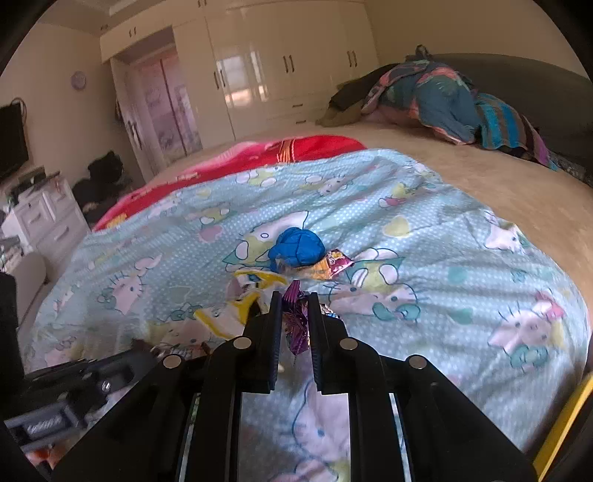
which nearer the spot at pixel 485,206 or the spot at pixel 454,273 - the spot at pixel 454,273
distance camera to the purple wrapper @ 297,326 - 12.9 cm
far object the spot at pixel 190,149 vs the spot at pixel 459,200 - the spot at pixel 190,149
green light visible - no
